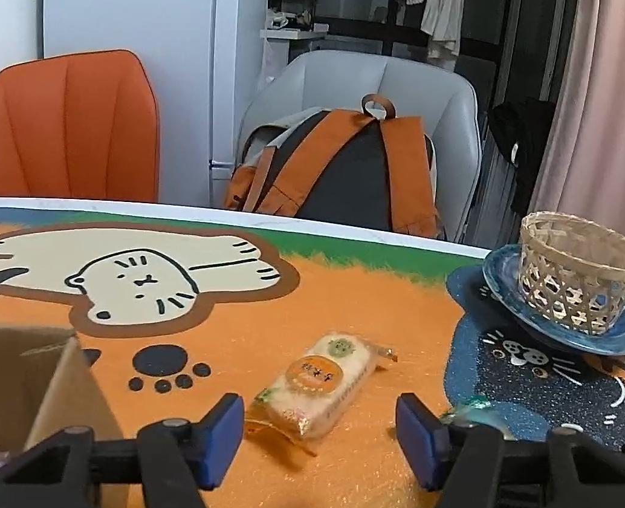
How far does the point at (200,160) lie from the point of view of this shot?
Options: 57.0 cm | 108.3 cm
Answer: 108.3 cm
How far back from the lens is the point at (338,439)?
Options: 44.6 cm | 23.6 cm
Answer: 23.6 cm
Please determine how far apart the point at (200,160) and the point at (513,378) are.
Options: 55.4 cm | 32.2 cm | 95.4 cm
Answer: 95.4 cm
